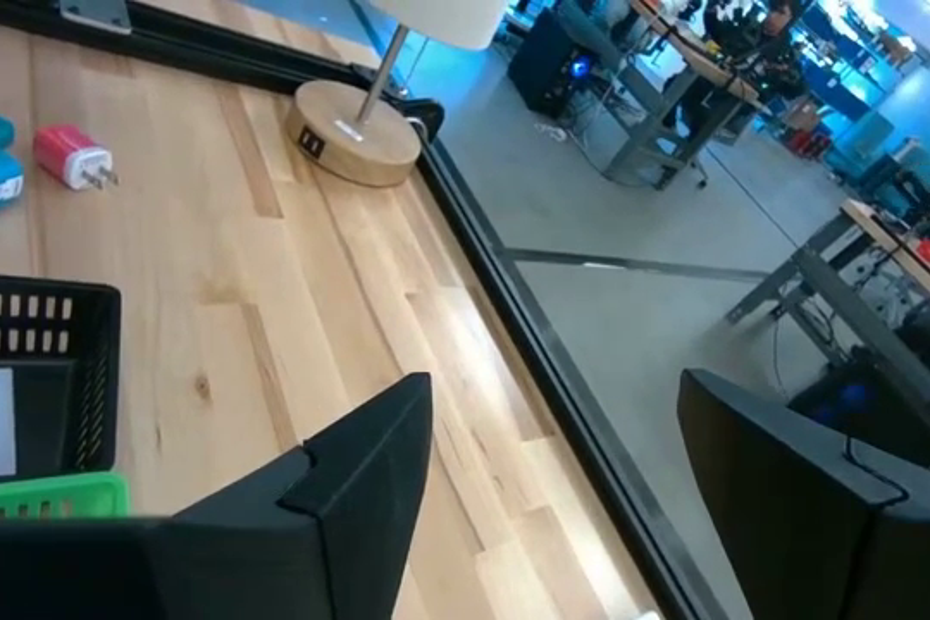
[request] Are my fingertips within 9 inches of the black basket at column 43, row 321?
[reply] Nope.
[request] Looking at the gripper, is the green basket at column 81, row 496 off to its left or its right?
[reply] left
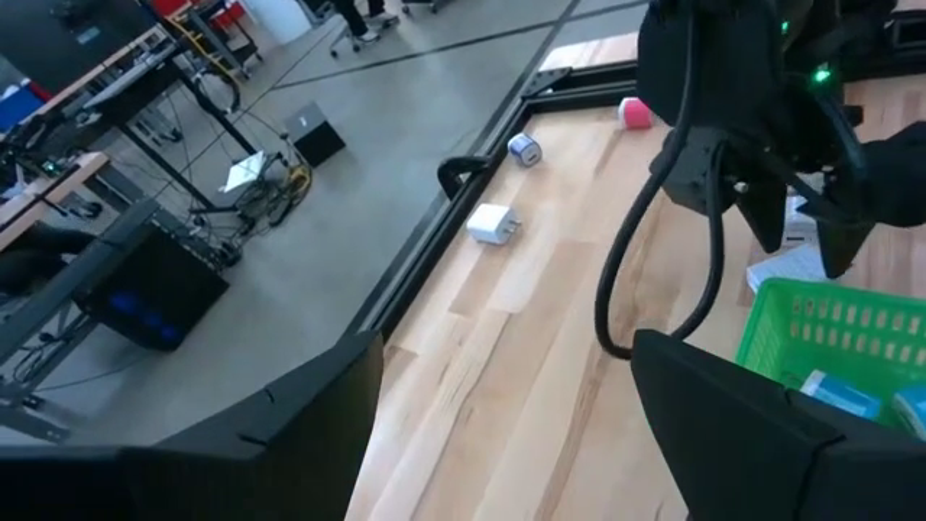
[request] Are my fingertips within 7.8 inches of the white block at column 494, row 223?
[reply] Nope.
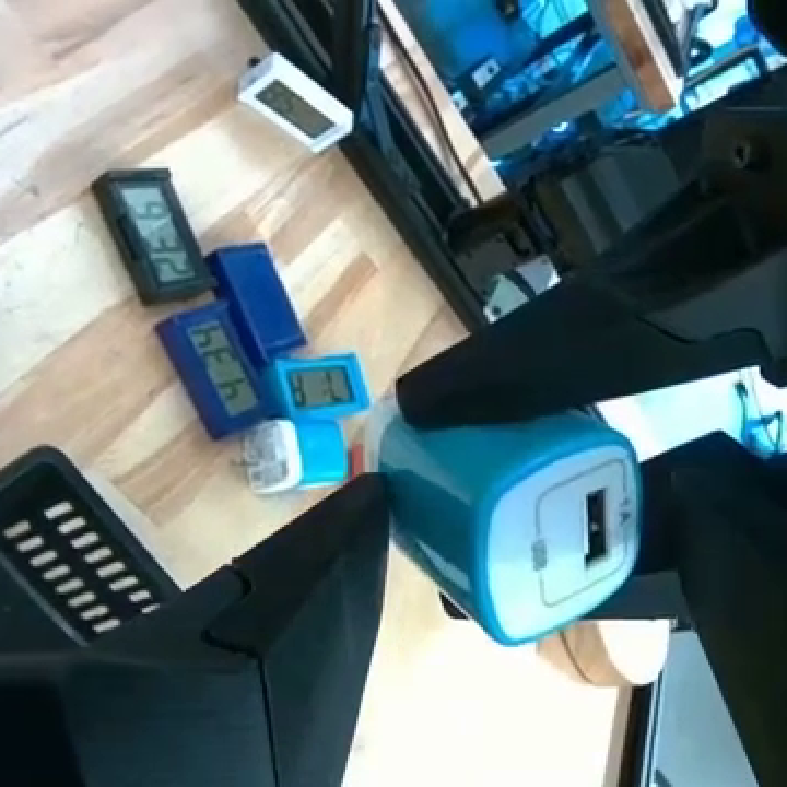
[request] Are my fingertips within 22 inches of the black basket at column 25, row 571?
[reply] Yep.
